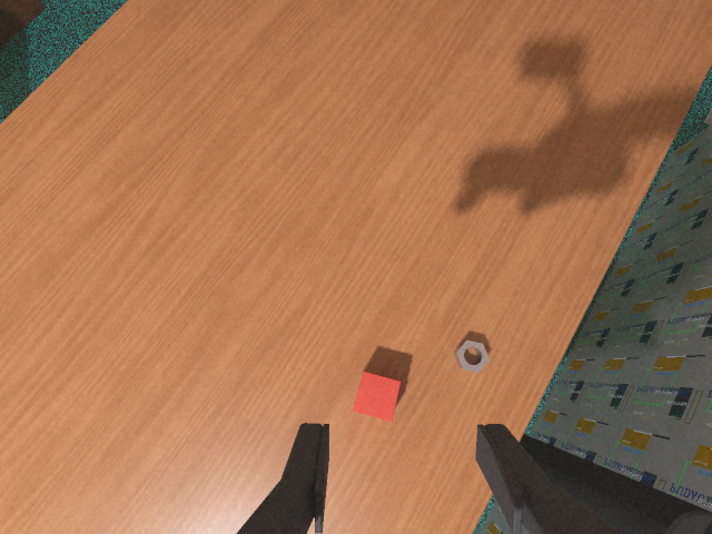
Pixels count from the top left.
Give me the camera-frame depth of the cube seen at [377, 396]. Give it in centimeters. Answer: About 38.6 cm from the camera.
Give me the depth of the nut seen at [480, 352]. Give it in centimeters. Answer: About 42.2 cm from the camera.
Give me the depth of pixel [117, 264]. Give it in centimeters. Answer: About 47.5 cm from the camera.
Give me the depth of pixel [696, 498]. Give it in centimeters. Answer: About 57.3 cm from the camera.
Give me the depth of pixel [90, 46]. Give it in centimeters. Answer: About 56.9 cm from the camera.
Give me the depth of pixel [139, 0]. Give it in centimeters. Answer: About 59.1 cm from the camera.
